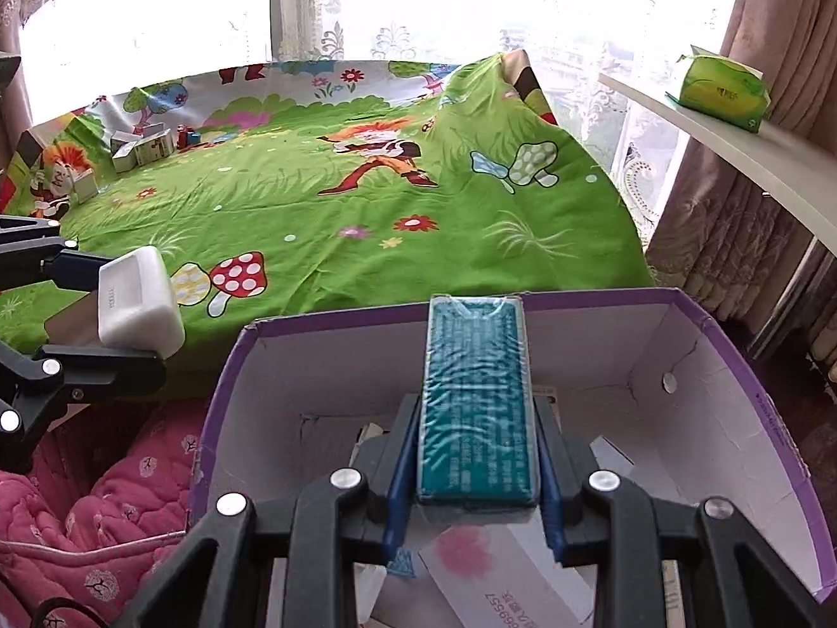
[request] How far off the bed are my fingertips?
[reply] roughly 53 mm
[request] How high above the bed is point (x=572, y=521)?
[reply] roughly 89 mm
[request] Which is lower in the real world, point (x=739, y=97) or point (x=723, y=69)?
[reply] point (x=739, y=97)
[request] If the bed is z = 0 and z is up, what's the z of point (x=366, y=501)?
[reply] roughly 84 mm
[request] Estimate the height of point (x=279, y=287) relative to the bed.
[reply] roughly 0 mm
